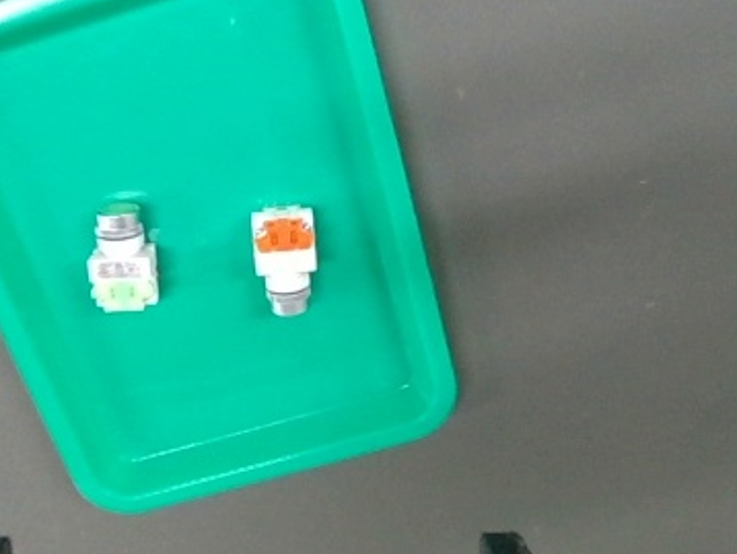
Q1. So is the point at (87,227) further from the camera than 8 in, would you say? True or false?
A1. True

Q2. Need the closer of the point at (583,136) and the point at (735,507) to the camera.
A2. The point at (583,136)

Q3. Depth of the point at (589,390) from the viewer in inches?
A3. Approximately 22.5 in

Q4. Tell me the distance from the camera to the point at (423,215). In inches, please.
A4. Approximately 20.2 in

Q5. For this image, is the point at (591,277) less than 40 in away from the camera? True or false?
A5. True

